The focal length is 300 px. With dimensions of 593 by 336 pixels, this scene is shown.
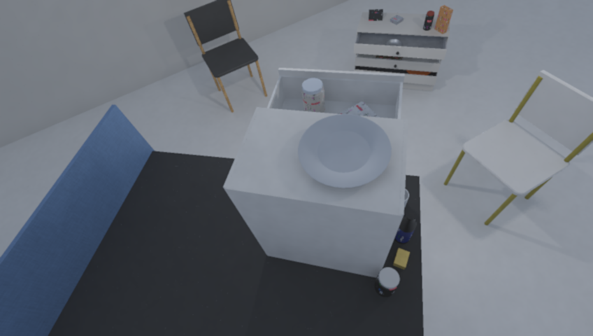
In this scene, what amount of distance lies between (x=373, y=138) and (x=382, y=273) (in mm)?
502

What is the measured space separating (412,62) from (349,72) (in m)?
1.932

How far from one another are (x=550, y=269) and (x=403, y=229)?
1451mm

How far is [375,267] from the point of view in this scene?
1.065m

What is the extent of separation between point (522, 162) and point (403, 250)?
3.811 feet

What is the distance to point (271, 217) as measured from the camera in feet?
2.957

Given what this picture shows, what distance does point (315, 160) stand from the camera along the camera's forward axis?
81.2 centimetres

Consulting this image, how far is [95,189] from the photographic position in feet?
4.458

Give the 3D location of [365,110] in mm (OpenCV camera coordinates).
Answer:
(242, -200, 1050)

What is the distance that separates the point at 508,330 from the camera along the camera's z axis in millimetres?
1715

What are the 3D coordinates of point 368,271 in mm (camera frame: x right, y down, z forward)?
(272, 394, 1136)

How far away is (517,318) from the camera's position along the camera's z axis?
1743mm

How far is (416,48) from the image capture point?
2.432 metres

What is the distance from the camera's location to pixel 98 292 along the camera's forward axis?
1278 millimetres

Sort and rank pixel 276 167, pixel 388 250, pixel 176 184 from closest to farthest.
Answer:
pixel 276 167 < pixel 388 250 < pixel 176 184

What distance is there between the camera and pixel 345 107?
1108mm

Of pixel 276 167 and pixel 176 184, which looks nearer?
pixel 276 167

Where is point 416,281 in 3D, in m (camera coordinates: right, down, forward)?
(0.460, 0.436, 1.148)

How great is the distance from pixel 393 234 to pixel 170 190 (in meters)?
1.164

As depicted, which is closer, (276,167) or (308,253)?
(276,167)

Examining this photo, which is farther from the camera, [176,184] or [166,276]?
[176,184]

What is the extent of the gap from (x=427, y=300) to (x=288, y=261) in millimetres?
1121

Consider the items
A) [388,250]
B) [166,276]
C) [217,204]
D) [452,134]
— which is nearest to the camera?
[388,250]
